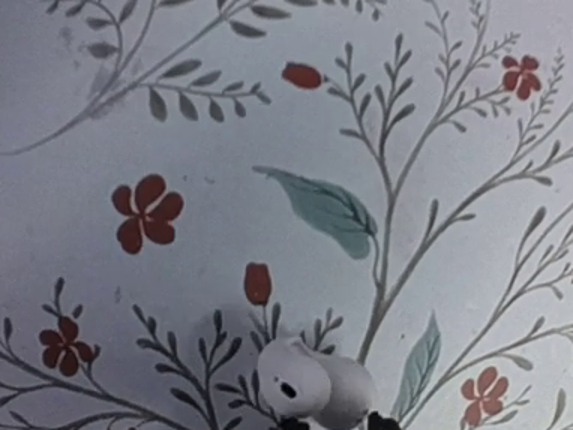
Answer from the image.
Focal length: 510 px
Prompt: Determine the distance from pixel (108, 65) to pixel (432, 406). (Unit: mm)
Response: approximately 114 mm

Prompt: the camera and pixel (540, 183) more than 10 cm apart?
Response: yes

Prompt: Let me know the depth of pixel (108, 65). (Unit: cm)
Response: approximately 11 cm

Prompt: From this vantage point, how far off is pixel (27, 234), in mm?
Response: approximately 106 mm

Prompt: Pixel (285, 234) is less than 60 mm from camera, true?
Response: no

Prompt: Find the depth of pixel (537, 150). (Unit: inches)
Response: approximately 5 in

